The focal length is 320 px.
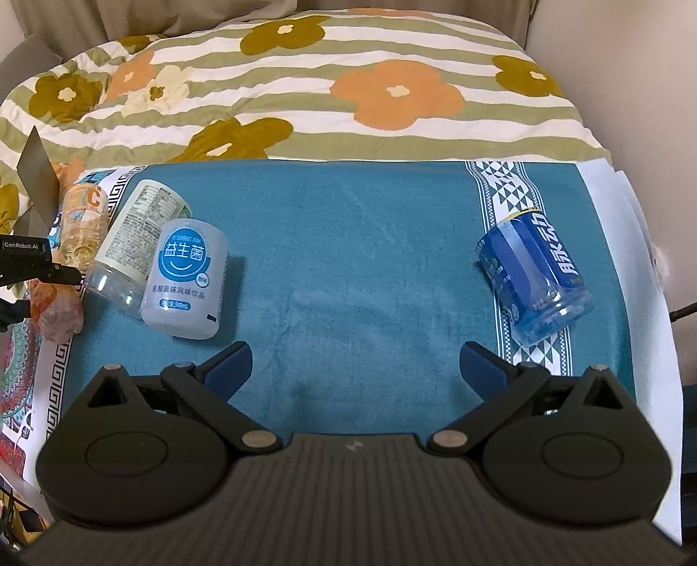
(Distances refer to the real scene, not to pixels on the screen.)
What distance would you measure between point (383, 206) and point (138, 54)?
1290 mm

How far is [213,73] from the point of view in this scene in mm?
734

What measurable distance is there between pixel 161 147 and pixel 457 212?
0.664 meters

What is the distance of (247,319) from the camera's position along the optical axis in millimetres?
241

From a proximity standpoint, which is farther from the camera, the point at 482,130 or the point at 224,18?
the point at 224,18

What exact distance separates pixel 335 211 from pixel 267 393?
6.34 inches

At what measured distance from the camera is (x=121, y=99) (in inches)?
29.10

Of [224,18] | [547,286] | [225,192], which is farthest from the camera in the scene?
[224,18]

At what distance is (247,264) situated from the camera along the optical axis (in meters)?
0.261

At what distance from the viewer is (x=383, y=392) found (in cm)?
21.5

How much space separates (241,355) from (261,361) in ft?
0.376

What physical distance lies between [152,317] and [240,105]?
0.629 m

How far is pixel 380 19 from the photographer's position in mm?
788

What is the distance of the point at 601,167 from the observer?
28.4 cm

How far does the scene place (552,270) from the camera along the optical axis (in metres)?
0.185

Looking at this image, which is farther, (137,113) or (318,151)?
(137,113)

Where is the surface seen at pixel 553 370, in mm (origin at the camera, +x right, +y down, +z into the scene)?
(159, 81, 212)

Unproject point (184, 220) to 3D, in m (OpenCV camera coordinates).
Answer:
(-0.121, -0.034, 0.210)

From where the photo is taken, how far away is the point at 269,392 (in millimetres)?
217

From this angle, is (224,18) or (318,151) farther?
(224,18)

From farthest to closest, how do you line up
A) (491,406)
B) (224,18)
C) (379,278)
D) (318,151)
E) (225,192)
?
(224,18), (318,151), (225,192), (379,278), (491,406)

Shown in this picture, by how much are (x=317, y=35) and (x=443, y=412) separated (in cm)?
94.7

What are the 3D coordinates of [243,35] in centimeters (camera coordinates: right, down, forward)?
(-34.6, -73.8, 79.2)
